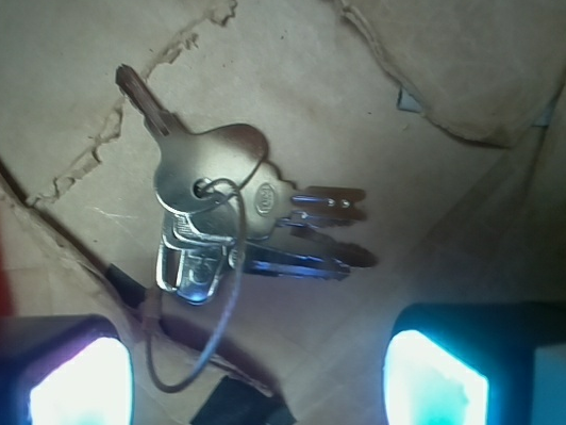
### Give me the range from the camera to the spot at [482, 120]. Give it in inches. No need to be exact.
4 inches.

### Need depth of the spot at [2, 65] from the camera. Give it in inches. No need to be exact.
About 4 inches.

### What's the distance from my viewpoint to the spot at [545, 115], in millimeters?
Around 95 millimeters.

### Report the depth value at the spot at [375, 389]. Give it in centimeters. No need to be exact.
Depth: 10 centimeters.

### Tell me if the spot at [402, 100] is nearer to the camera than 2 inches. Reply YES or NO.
NO

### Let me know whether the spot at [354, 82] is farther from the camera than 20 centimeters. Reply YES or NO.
NO

